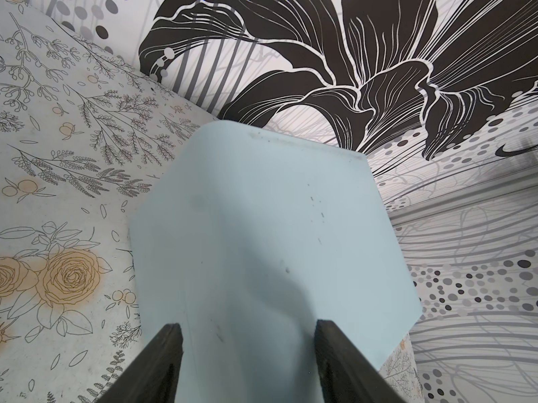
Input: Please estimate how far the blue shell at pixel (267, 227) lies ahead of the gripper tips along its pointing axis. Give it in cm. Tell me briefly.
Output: Looks like 2.2 cm.
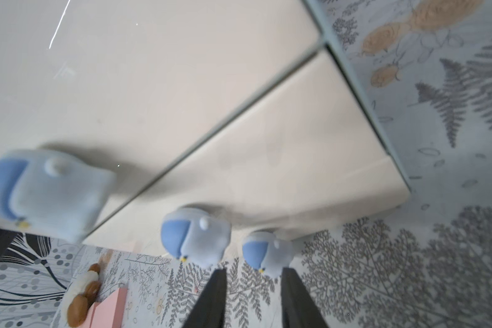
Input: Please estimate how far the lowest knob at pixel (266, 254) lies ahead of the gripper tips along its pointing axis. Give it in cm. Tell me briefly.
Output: Looks like 2.5 cm.
